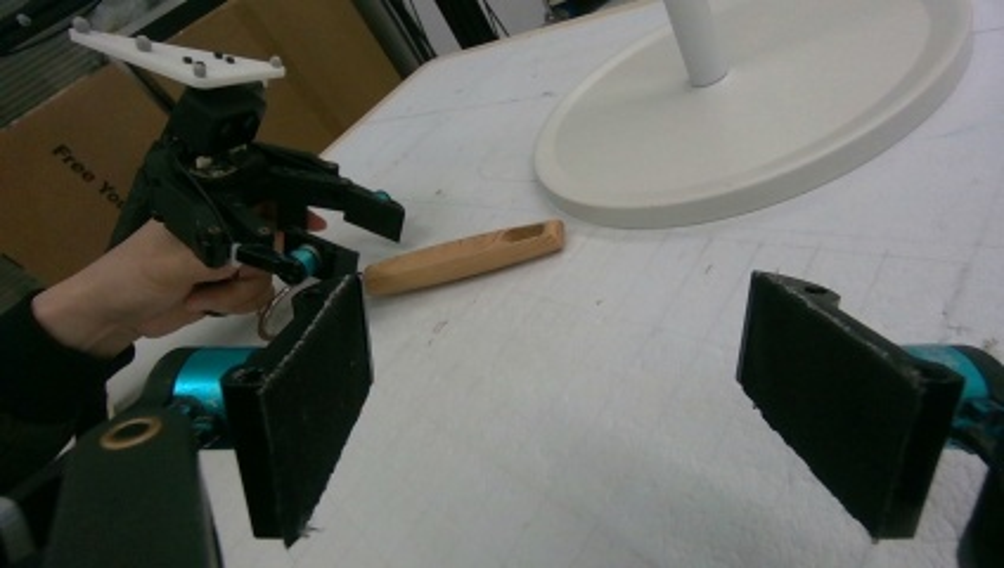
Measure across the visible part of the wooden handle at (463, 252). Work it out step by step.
Physical size ~ 2.0 cm
Endpoints: (460, 239), (469, 275)
Apparent size = sqrt((469 - 460)**2 + (275 - 239)**2) = 37 px
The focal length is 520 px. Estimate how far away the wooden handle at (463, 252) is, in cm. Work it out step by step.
Depth = focal length * physical size / apparent size = 520 * 2.0 / 37 = 28.1 cm
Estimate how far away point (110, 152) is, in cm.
156.5
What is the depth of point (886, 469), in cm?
6.8
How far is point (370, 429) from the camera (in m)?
0.226
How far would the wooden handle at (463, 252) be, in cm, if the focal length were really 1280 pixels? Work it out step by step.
Depth = focal length * physical size / apparent size = 1280 * 2.0 / 37 = 69.2 cm
